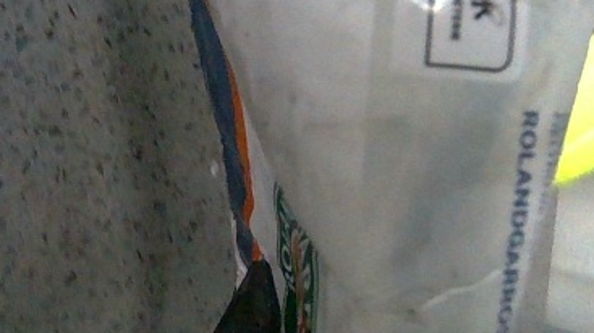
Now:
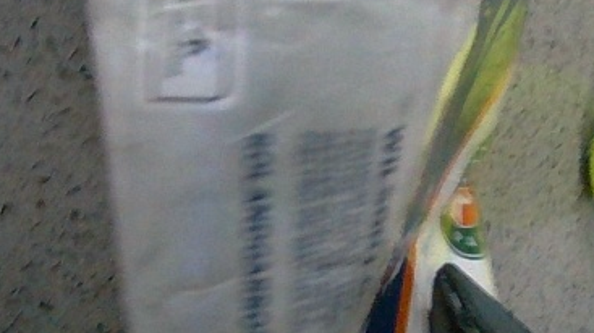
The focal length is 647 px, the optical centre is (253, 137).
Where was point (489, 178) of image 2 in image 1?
hidden
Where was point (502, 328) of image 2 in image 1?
on the gripper
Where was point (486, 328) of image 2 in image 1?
on the gripper
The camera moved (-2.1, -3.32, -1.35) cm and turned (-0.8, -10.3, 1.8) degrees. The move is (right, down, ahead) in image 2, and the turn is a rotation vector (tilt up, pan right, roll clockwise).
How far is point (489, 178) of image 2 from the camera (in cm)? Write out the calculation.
Match in image 1: hidden, so can't triangulate
Estimated depth ≈ 18.7 cm
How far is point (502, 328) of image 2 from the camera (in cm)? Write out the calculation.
Match in image 1: it moves with the camera, so can't triangulate
Estimated depth ≈ 8.2 cm
